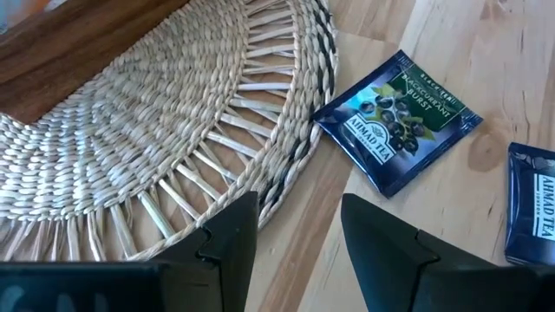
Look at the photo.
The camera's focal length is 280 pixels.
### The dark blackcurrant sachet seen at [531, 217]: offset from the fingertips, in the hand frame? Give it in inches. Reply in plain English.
4.5 inches right, 0.8 inches down and 0.9 inches forward.

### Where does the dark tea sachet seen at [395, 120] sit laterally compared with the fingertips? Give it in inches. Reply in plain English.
2.3 inches right.

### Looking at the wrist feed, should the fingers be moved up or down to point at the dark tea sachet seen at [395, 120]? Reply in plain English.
Go up.

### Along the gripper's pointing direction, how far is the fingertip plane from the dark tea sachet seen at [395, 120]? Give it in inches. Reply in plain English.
The dark tea sachet seen at [395, 120]: 2.7 inches.

